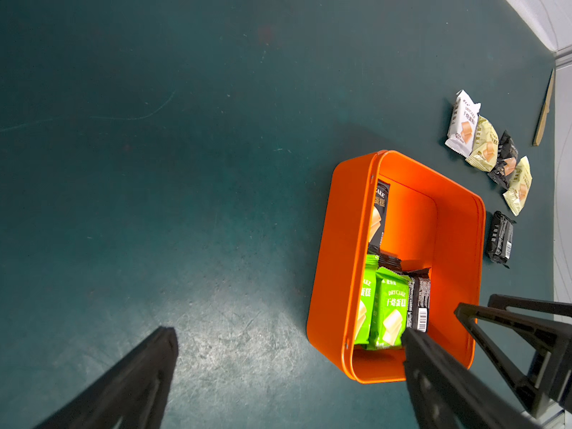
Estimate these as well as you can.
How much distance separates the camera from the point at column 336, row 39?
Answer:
9.8 inches
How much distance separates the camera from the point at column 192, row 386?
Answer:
7.2 inches
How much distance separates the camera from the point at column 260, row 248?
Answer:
8.2 inches
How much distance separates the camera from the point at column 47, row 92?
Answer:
5.9 inches
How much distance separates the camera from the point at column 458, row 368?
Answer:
2.9 inches
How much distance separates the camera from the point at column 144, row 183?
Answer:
6.8 inches
